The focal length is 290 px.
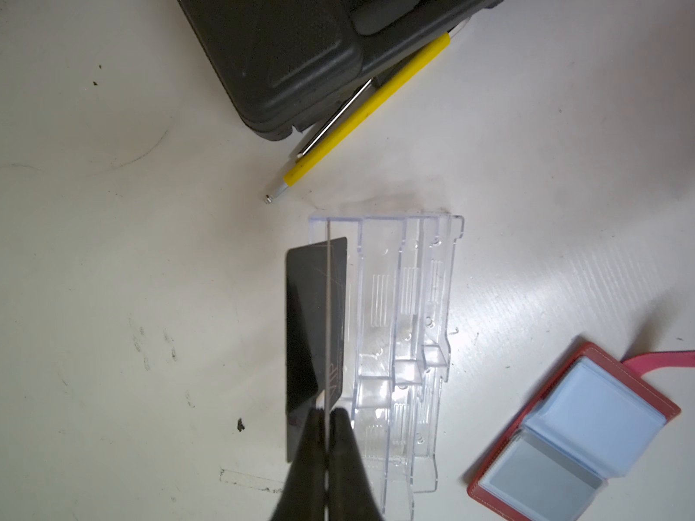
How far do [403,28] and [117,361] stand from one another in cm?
30.2

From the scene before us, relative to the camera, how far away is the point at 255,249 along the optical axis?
218 mm

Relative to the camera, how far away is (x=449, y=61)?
0.205m

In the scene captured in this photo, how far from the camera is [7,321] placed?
213 millimetres

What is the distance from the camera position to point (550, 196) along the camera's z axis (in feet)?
0.742

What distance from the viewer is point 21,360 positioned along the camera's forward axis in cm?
22.0

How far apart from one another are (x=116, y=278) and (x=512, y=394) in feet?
1.097

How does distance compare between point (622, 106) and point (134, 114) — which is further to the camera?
point (622, 106)

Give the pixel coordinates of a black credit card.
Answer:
(328, 293)

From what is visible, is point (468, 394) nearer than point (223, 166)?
No

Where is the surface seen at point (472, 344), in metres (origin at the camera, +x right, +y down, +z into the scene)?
(0.100, 0.064, 0.244)

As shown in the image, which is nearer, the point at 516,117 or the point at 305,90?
the point at 305,90

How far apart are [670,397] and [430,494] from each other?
0.217 metres

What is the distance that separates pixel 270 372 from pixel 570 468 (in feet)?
0.876

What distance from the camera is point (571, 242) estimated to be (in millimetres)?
234

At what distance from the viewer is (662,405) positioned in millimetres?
260

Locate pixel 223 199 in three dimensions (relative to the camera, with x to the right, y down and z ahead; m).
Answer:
(-0.093, -0.043, 0.210)

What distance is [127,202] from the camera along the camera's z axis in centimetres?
20.5
